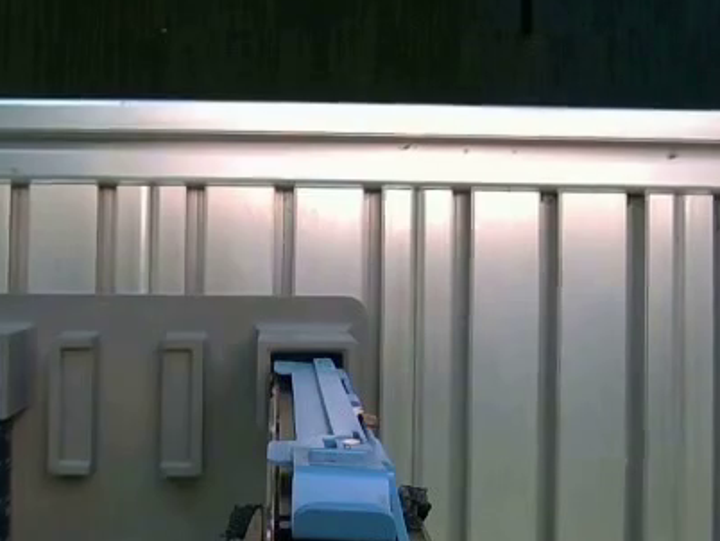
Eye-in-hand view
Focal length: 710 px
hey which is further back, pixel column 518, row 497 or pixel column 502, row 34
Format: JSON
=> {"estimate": "pixel column 502, row 34"}
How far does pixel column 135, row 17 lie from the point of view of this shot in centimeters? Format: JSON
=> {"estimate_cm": 107.8}
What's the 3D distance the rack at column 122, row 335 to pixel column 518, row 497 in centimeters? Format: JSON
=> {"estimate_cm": 19.0}
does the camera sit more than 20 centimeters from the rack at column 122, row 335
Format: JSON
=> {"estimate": true}
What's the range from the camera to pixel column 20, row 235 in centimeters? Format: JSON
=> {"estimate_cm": 30.3}
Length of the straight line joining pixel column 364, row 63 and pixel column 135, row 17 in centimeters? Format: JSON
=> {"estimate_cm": 37.3}
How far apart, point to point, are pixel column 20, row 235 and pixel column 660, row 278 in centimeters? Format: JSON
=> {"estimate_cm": 28.9}
